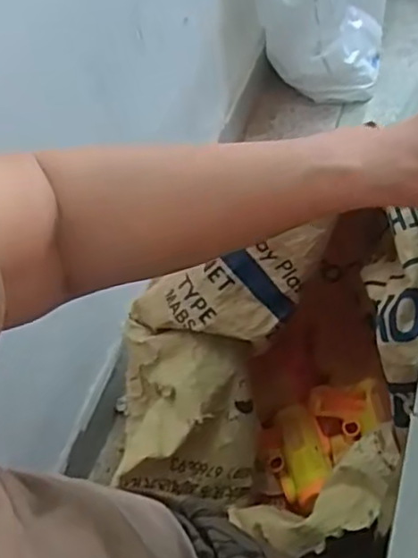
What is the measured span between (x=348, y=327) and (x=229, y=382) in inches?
11.63

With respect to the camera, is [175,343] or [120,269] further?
[175,343]

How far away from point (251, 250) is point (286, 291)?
56 millimetres

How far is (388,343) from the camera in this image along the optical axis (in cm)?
56.3

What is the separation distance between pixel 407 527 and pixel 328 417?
0.59 m

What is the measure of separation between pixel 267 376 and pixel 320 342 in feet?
0.31

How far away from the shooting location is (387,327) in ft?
1.87

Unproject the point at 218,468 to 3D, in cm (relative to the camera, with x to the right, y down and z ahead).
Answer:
(1.4, 20.9, 72.8)

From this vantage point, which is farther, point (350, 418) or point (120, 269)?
point (350, 418)

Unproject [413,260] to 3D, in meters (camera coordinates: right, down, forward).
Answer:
(0.181, -0.016, 0.542)

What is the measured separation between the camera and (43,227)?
0.32 metres

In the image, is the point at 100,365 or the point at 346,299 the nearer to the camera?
the point at 346,299

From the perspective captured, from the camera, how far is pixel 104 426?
108.0 cm

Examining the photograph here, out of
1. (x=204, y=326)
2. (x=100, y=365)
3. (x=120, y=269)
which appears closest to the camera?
(x=120, y=269)

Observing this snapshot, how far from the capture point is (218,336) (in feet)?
2.25

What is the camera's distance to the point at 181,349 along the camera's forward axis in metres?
0.69

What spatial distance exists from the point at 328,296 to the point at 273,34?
0.68 m

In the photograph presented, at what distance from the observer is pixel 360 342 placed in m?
0.91

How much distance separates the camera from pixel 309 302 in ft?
3.14

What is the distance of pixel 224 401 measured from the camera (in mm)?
695

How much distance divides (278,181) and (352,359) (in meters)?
0.63

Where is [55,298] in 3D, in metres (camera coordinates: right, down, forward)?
(-0.083, 0.010, 0.374)

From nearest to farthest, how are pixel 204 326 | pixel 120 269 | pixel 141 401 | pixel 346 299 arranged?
pixel 120 269
pixel 204 326
pixel 141 401
pixel 346 299
